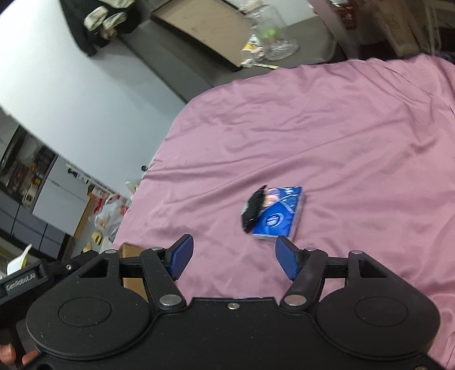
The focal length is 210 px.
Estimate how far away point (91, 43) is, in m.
0.93
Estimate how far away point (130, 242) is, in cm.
47.6
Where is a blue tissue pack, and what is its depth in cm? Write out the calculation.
Location: (280, 213)
Edges: (262, 206), (299, 218)
Apparent span = √((299 - 262)² + (218 - 206)²) = 39 px
Real span ≈ 4.9 cm
Depth = focal length × real span / apparent span = 210 × 4.9 / 39 = 26.4 cm
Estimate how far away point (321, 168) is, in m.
0.27
